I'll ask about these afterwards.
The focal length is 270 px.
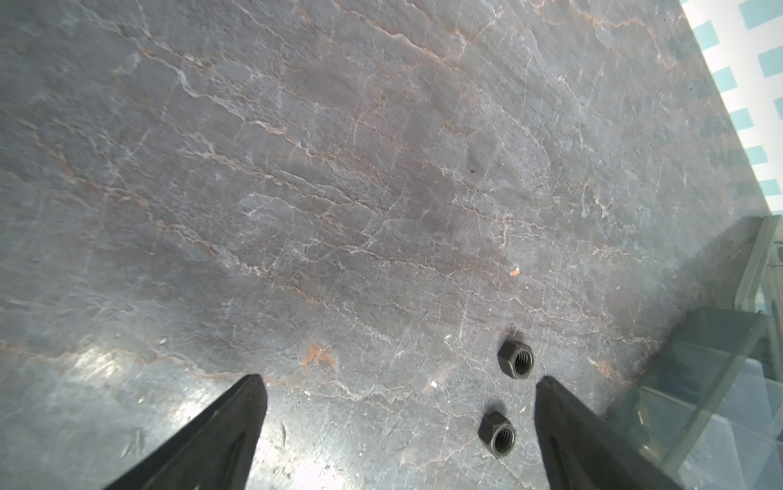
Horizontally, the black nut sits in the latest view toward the right.
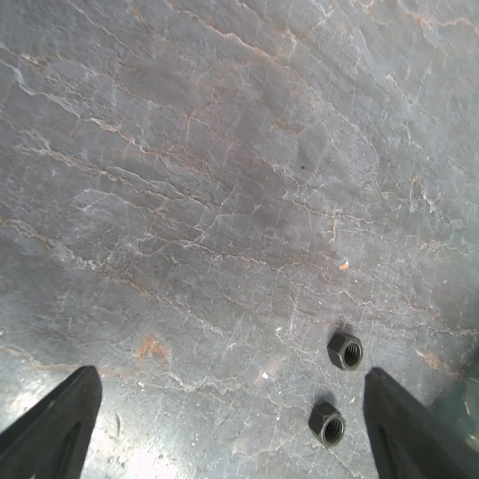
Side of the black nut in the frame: right.
